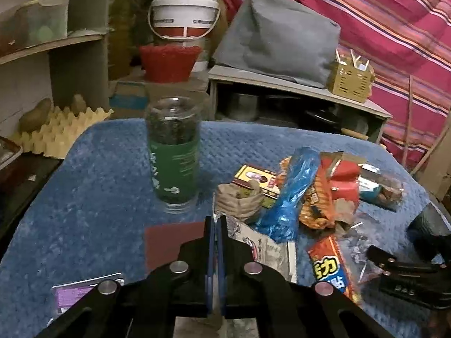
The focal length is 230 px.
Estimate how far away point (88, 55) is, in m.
0.598
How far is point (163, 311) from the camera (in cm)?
5.5
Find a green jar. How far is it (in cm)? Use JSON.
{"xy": [173, 119], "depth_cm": 20.4}
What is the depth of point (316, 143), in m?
0.451
